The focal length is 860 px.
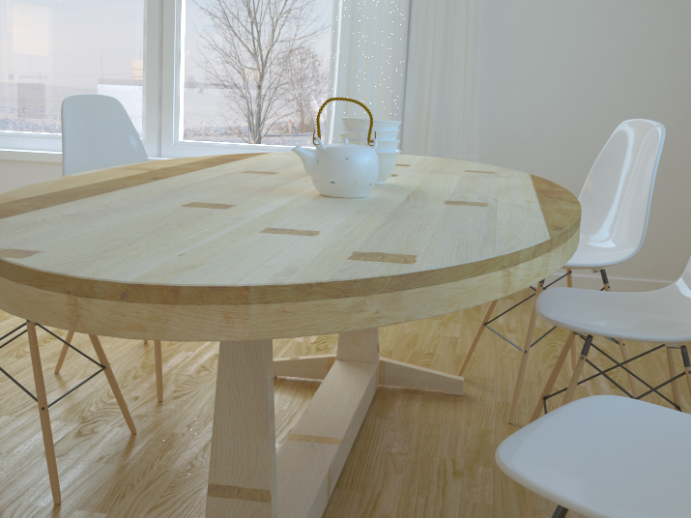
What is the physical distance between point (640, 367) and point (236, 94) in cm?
251

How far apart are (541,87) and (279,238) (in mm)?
3116

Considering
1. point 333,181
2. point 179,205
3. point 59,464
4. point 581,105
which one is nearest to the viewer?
point 179,205

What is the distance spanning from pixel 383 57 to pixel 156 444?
7.92 feet

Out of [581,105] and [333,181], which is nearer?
[333,181]

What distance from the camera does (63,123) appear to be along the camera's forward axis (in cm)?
276

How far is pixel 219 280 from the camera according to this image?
1017 mm

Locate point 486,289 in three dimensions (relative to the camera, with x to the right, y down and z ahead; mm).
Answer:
(202, 43, 1226)

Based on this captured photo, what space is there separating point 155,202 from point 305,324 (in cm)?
70

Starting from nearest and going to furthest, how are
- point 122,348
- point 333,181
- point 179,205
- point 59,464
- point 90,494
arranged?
point 179,205 < point 333,181 < point 90,494 < point 59,464 < point 122,348

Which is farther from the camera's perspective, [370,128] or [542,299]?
[542,299]

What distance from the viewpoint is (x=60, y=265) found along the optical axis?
1.07 m

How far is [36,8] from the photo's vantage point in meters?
4.62

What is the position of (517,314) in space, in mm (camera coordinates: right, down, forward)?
(758, 244, 3772)

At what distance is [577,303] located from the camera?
2080 millimetres

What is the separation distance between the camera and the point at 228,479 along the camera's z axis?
5.02 ft

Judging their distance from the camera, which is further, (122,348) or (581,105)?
(581,105)

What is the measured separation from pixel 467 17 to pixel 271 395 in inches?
119

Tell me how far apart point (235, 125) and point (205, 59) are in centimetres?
38

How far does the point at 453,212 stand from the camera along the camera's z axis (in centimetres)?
166

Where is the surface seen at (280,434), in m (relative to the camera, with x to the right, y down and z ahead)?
(-0.18, 0.48, 2.43)

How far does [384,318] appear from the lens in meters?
1.09

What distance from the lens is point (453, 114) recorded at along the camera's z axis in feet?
13.6
